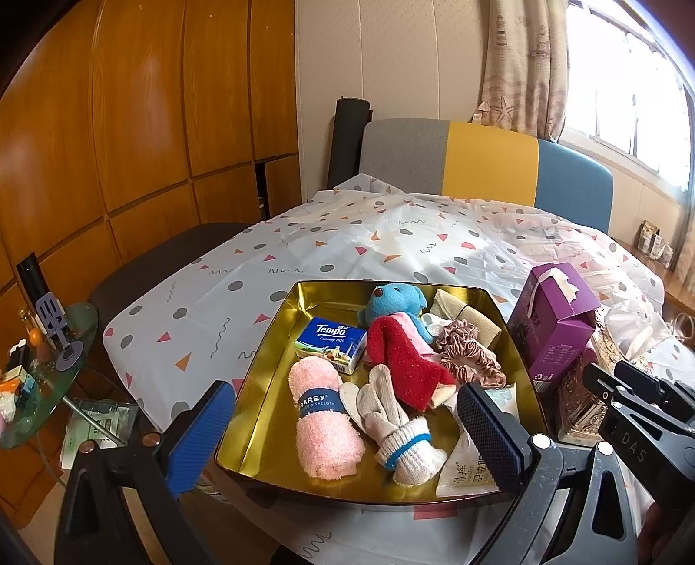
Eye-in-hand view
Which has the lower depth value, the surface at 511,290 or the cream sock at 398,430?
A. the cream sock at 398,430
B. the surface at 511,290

A

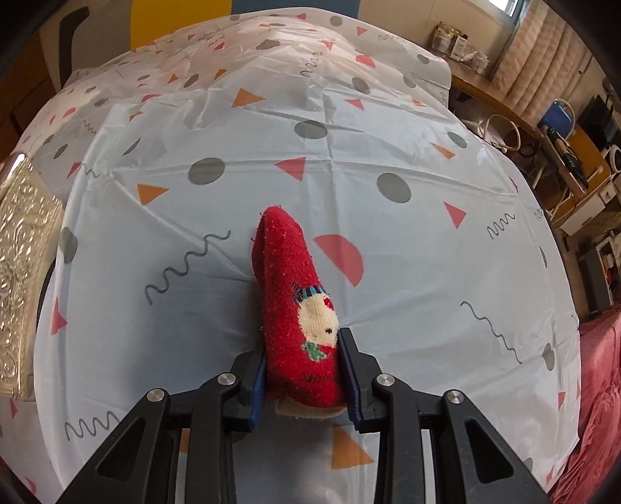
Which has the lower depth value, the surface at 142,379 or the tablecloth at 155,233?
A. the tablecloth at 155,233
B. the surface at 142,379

B

